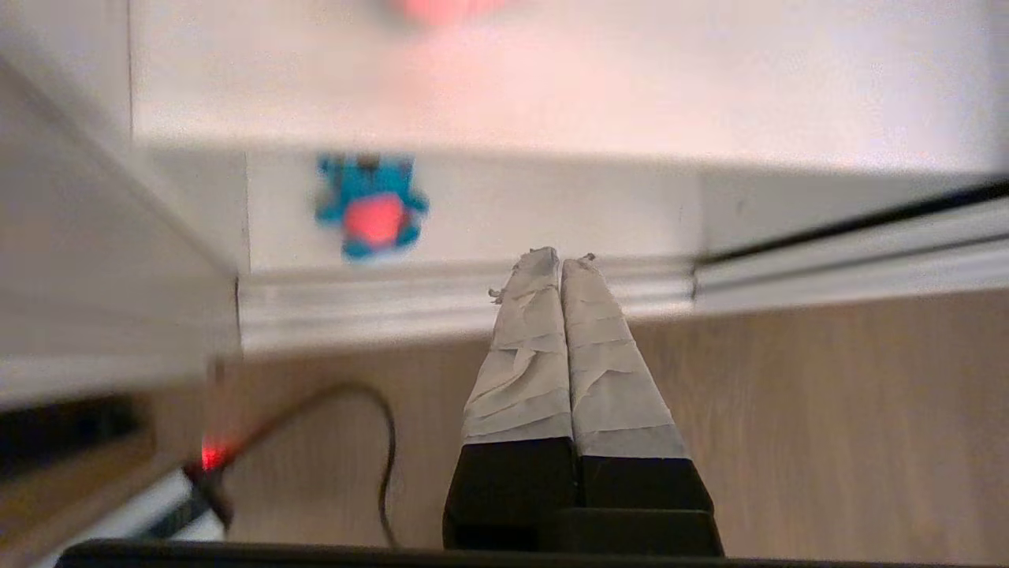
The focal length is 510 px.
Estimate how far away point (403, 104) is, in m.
0.30
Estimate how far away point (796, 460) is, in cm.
106.9
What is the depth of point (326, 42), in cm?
29.3
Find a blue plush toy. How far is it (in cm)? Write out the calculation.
Pixel: (376, 207)
Endpoints: (321, 207), (427, 207)
Size in the image = 427 - 321 = 106 px
True size ≈ 14.4 cm
Distance from the camera = focal length · true size / size in the image = 510 · 14.4 / 106 = 69.3 cm
